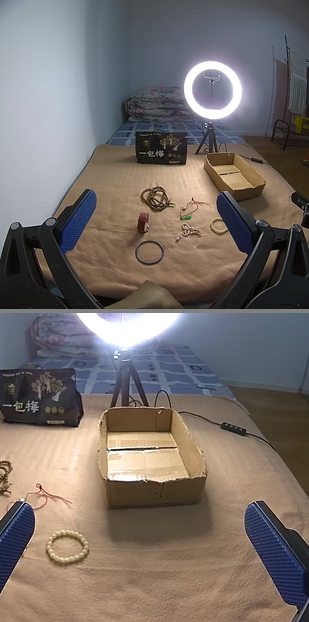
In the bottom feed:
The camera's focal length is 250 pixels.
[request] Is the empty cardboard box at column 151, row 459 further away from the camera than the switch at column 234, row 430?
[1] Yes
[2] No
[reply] 2
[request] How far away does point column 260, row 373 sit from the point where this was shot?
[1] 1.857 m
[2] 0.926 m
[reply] 1
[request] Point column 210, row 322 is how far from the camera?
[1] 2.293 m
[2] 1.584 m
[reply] 2
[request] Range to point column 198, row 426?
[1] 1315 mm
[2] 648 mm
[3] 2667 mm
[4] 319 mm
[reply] 2
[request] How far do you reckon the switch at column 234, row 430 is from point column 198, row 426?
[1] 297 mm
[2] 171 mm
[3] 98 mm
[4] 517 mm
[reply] 3
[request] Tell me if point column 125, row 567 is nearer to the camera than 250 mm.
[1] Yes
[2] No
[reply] 2
